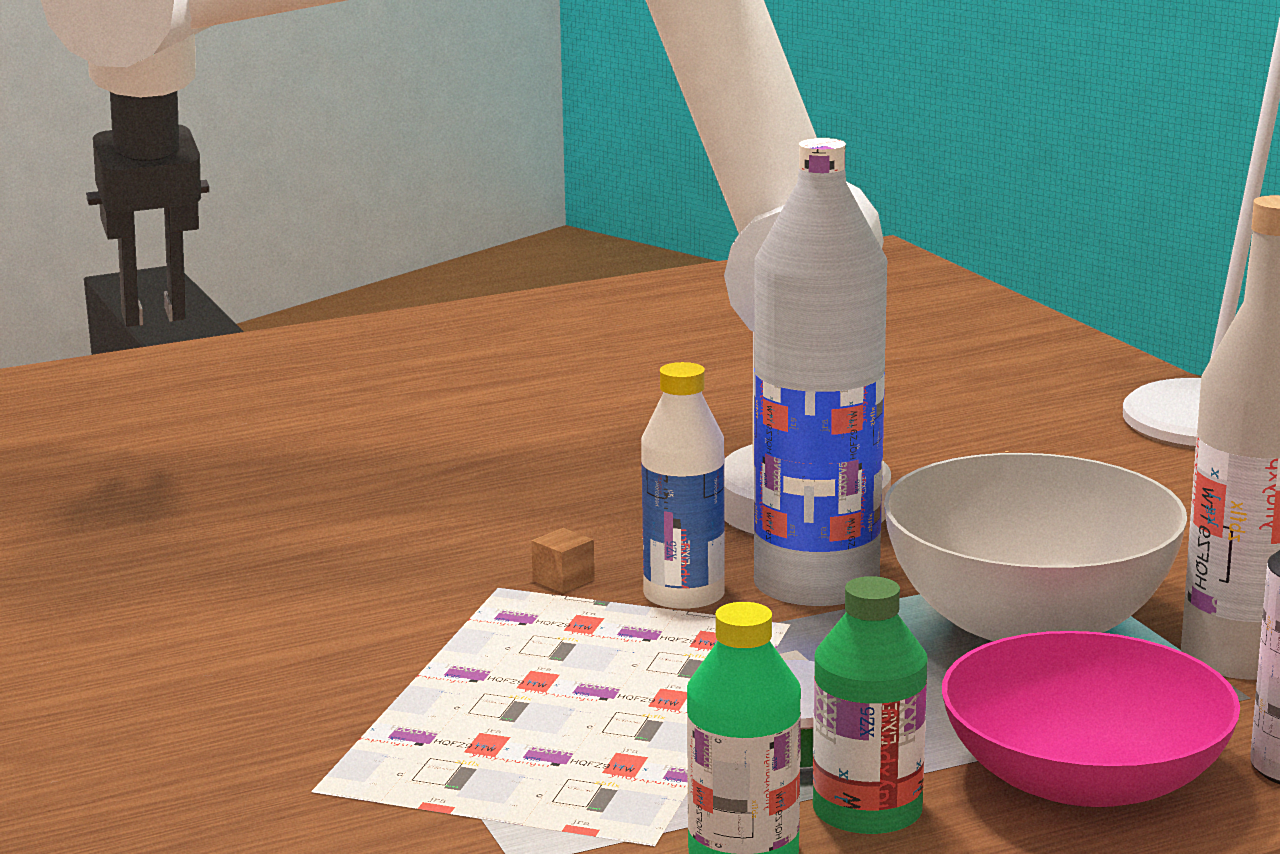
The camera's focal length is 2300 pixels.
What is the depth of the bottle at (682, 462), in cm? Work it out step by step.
True size ≈ 16.9 cm
Opposite edges: (681, 362), (684, 608)
Apparent size = √((684 − 681)² + (608 − 362)²) = 246 px
Depth = focal length × true size / apparent size = 2300 × 16.9 / 246 = 158.0 cm
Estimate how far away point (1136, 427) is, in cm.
186.4
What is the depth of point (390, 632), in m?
1.54
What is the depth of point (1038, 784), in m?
1.28
